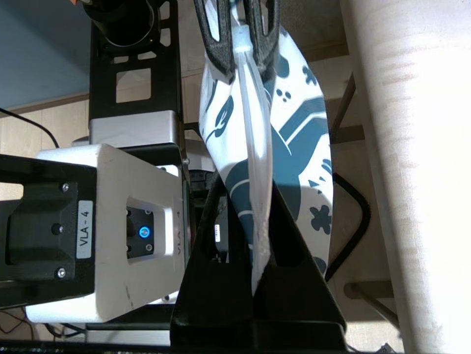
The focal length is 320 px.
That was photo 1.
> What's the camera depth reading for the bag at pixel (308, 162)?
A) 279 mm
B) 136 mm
B)
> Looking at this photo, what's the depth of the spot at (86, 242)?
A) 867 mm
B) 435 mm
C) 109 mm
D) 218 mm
D)
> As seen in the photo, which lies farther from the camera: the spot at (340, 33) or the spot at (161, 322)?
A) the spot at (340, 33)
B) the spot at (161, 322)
A)
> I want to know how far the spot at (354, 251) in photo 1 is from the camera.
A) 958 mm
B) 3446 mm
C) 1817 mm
A)
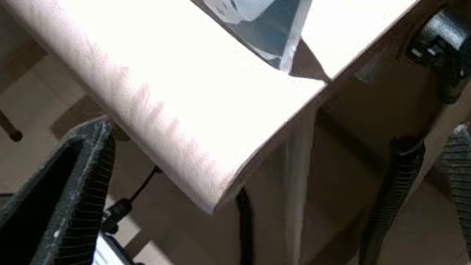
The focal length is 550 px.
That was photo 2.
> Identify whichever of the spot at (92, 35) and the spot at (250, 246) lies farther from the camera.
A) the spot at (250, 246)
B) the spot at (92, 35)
A)
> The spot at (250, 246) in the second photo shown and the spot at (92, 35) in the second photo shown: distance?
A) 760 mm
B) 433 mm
A)
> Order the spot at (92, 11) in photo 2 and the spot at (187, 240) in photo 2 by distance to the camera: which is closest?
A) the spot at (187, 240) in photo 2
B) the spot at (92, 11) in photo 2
B)
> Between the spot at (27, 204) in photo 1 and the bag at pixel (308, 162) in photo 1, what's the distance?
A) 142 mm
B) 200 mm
B)
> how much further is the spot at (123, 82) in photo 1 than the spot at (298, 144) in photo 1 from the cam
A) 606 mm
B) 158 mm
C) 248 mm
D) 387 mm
D)
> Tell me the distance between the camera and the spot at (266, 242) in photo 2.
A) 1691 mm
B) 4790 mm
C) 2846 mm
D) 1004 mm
D)
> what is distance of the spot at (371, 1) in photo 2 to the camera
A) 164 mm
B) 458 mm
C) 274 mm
C)
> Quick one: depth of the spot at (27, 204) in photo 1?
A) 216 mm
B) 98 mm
A)
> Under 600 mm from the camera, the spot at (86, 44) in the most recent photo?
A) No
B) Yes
B)
